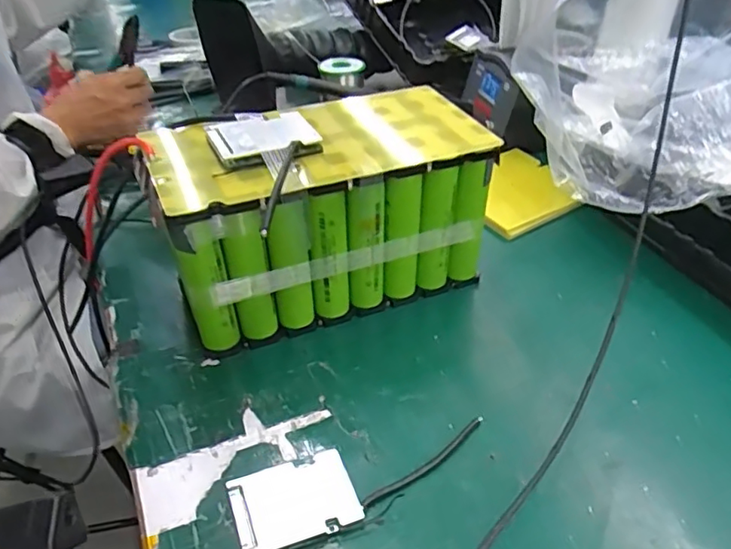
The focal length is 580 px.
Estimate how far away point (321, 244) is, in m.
0.456
